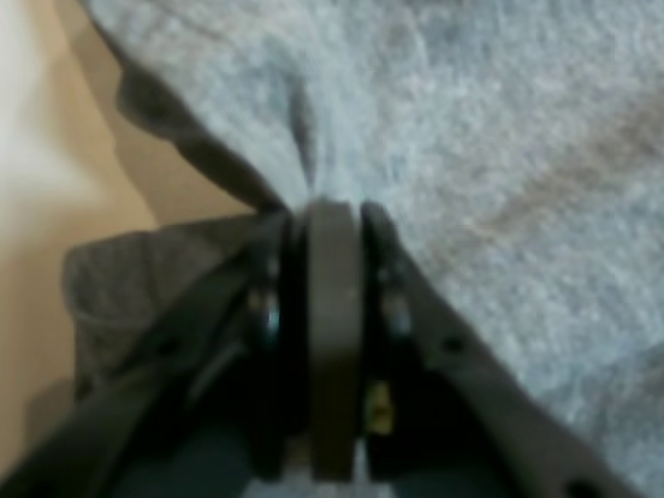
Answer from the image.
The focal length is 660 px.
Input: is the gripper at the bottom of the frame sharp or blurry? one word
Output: Blurry
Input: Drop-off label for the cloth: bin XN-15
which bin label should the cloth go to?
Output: The cloth should go to bin XN-15.
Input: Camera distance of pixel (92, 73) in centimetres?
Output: 17.1 cm.
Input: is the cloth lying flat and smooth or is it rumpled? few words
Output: rumpled, with folds
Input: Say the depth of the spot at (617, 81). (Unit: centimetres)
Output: 15.0 cm.
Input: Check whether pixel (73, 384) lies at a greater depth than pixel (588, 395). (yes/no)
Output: Yes.
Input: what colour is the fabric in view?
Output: The fabric is a mottled grey.
